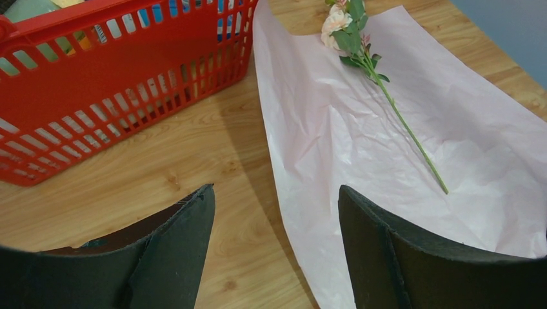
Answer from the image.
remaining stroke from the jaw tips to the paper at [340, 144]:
0.231 m
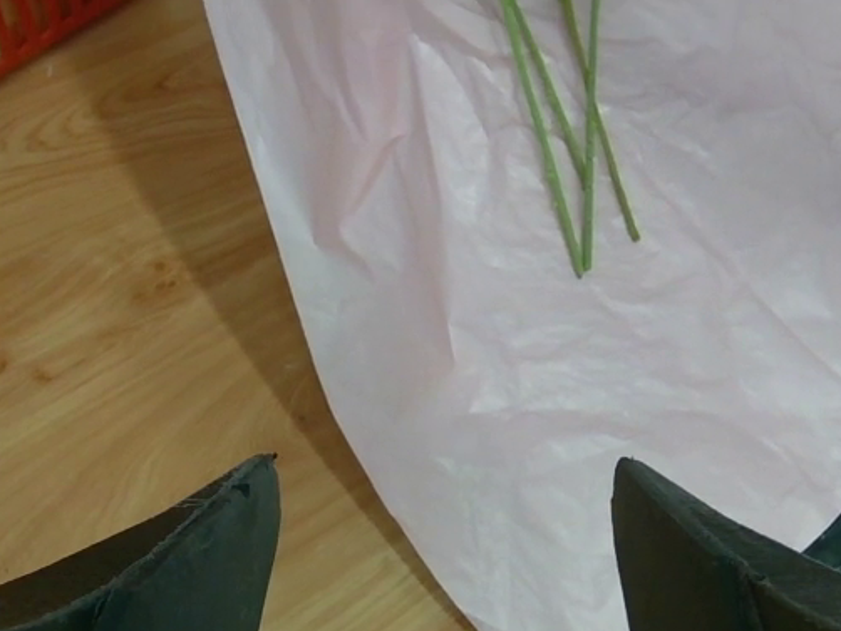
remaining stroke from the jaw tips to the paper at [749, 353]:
0.206 m
